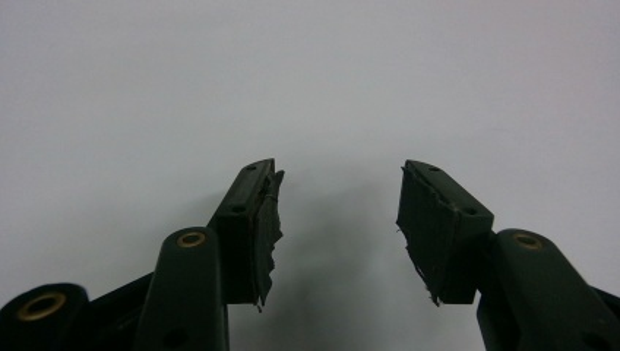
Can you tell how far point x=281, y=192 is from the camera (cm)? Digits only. 14
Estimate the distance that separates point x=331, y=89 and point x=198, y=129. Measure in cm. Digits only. 7
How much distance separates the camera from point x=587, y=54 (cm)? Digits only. 20
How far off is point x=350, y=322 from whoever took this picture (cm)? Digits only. 11
